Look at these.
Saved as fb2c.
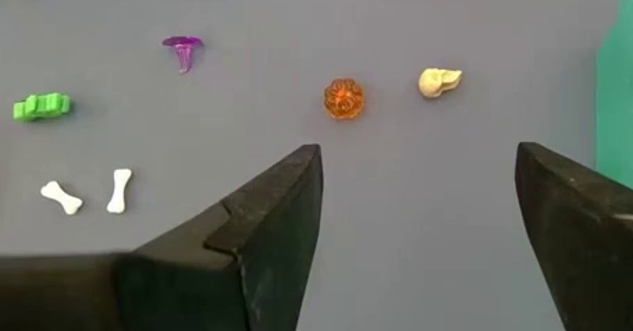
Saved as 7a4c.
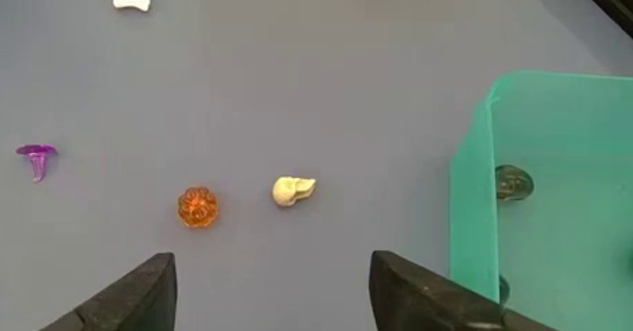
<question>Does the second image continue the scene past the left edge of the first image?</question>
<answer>No.</answer>
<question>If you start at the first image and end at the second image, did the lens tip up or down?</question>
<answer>Up.</answer>
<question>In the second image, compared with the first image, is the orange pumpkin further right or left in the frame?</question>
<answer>Left.</answer>
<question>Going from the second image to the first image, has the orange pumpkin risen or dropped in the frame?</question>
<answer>Risen.</answer>
